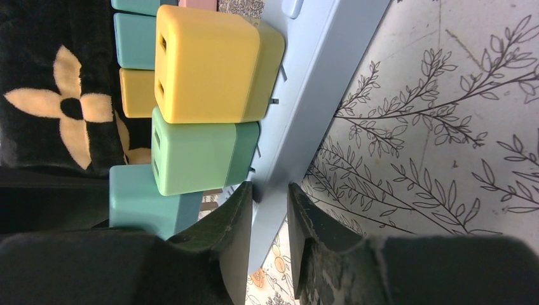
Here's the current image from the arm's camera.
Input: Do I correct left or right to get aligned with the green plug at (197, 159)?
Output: left
